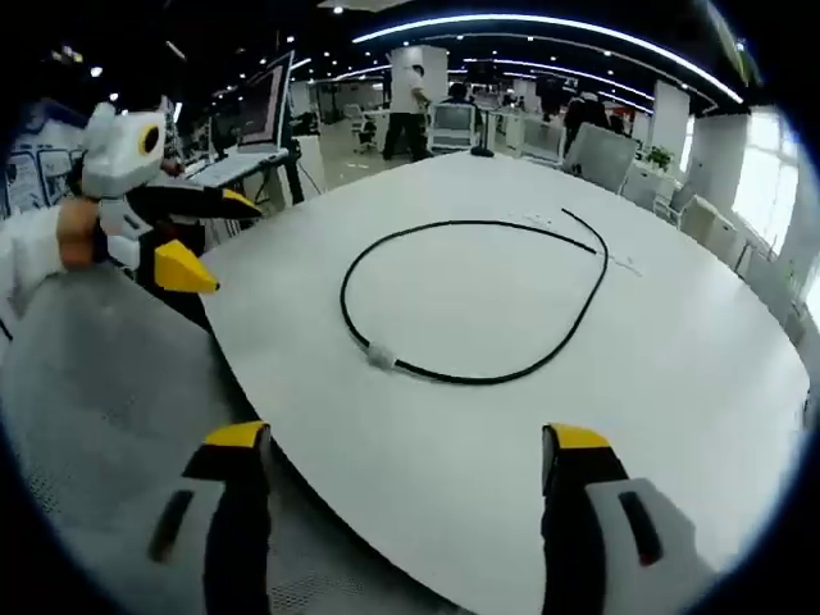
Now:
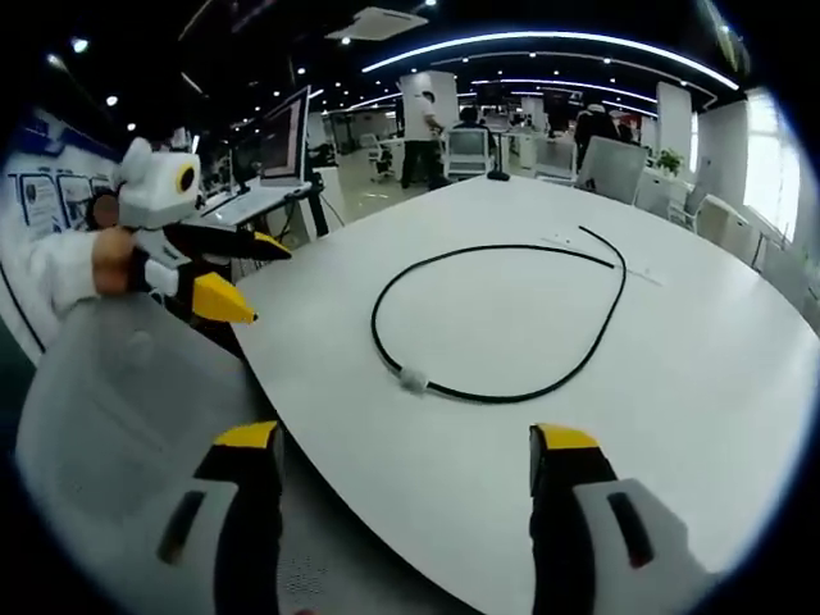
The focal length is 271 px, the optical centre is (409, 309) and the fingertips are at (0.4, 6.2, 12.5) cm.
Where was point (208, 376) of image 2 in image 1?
[176, 350]
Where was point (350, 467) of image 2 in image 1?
[319, 444]
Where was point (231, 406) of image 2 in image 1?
[198, 381]
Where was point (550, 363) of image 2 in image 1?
[525, 345]
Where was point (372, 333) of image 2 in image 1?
[340, 306]
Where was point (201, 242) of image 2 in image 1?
[167, 204]
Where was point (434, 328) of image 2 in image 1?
[405, 303]
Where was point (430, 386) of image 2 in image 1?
[398, 364]
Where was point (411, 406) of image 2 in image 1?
[379, 384]
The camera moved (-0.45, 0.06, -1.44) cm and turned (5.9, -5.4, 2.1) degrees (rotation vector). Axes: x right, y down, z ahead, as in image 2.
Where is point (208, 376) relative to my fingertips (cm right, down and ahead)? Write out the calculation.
In image 1: (176, 350)
Lens distortion: too large to triangulate
Estimated depth ≈ 24.5 cm
Right of the camera ≈ -23.4 cm
Down from the camera ≈ 7.8 cm
From the fingertips = (right, down, depth) − fingertips = (-23.4, 7.8, 24.5) − (0.4, 6.2, 12.5) = (-23.8, 1.6, 12.0) cm
Is that point where the fingertips would close? no
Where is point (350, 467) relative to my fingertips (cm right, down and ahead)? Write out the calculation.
In image 1: (319, 444)
Lens distortion: too large to triangulate
Estimated depth ≈ 21.6 cm
Right of the camera ≈ -5.4 cm
Down from the camera ≈ 14.6 cm
From the fingertips = (right, down, depth) − fingertips = (-5.4, 14.6, 21.6) − (0.4, 6.2, 12.5) = (-5.8, 8.4, 9.1) cm
Is that point where the fingertips would close? no
